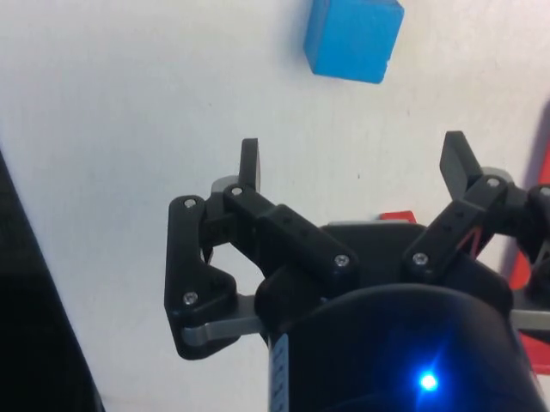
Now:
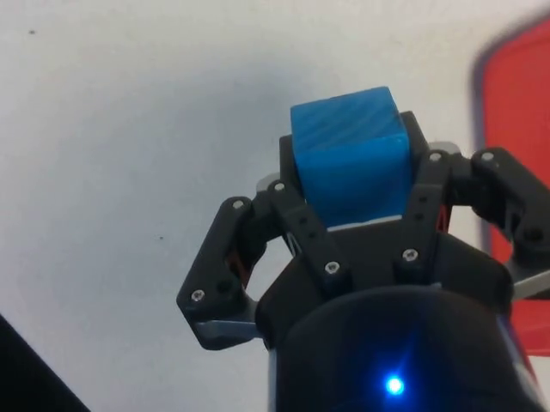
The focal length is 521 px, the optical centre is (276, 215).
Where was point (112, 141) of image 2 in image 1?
[227, 108]
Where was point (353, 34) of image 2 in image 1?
[466, 58]
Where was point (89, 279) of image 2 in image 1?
[149, 237]
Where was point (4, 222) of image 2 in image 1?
[91, 166]
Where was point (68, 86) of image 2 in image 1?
[209, 49]
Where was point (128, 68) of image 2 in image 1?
[269, 45]
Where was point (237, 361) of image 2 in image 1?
[253, 341]
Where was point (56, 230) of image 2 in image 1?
[138, 183]
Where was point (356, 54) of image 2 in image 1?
[462, 75]
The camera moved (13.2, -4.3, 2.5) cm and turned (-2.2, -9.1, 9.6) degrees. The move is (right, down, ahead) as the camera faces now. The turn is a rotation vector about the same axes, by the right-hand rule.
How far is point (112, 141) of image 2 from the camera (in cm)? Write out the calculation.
Match in image 1: (227, 108)
Lens distortion: small
Corrected for the turn = (227, 108) rotated by (2.2, 9.1, -9.6) degrees = (291, 90)
Disparity in x = 291 - 112 = 179 px
Pixels from centre = 291 - 276 = 15 px
Depth = (focal length * move right - pixels from centre * move ahead) / disparity = (521 * 13.2 - 15 * 2.5) / 179 = (6877.2 - 37.5) / 179 = 6839.7 / 179 = 38.2 cm
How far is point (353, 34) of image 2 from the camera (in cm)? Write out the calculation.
Match in image 1: (466, 58)
Lens distortion: small
Corrected for the turn = (466, 58) rotated by (2.2, 9.1, -9.6) degrees = (535, -16)
Disparity in x = 535 - 353 = 182 px
Pixels from centre = 535 - 276 = 259 px
Depth = (focal length * move right - pixels from centre * move ahead) / disparity = (521 * 13.2 - 259 * 2.5) / 182 = (6877.2 - 647.5) / 182 = 6229.7 / 182 = 34.2 cm
